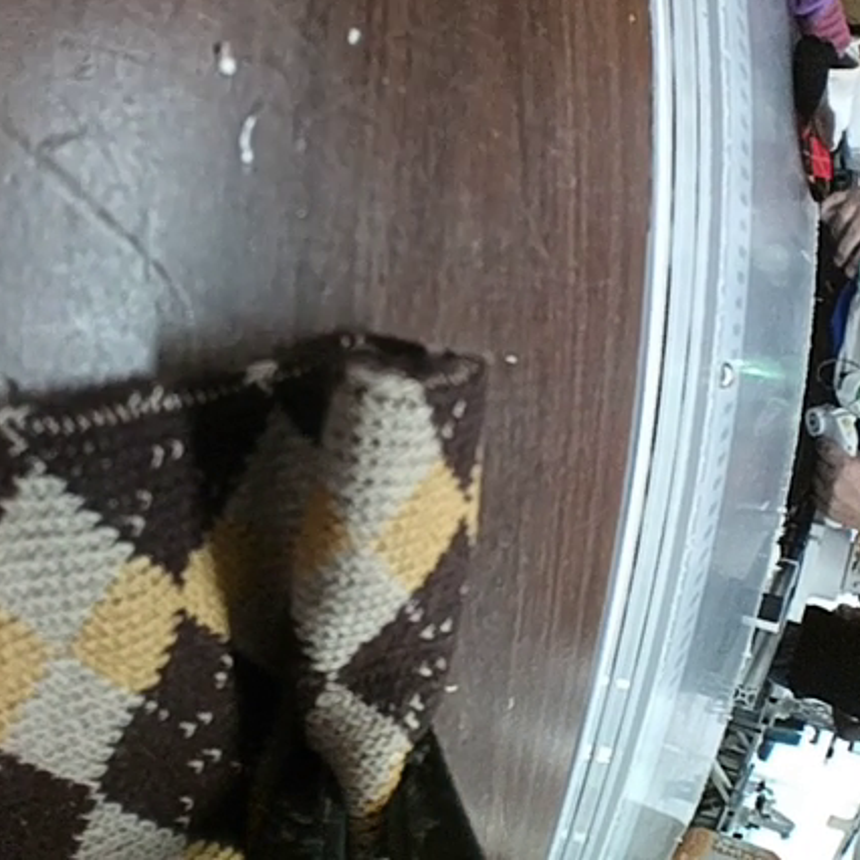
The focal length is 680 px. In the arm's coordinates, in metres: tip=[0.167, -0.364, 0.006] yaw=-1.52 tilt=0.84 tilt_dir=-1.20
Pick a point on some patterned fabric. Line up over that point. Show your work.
Patterned fabric: at (110, 622)
Going straight down, the gripper lands at: (328, 726)
Error right in the picture ~ -0.037 m
Error up in the picture ~ 0.037 m
Picture right, in the arm's axes = (cos(yaw), sin(yaw)) = (cos(-1.52), sin(-1.52)) = (0.051, -0.999)
Picture up, in the arm's axes = (-sin(yaw), cos(yaw)) = (0.999, 0.051)
Move = error right * picture right + error up * picture up = -0.037 * (0.051, -0.999) + 0.037 * (0.999, 0.051) = (0.035, 0.039) m
Goal = tip + move = (0.167, -0.364) + (0.035, 0.039) = (0.202, -0.325) m
Distance to move = sqrt(0.035**2 + 0.039**2) = 0.052 m
Lined up before moving (within 0.02 m)? 0.052 >= 0.02, so no
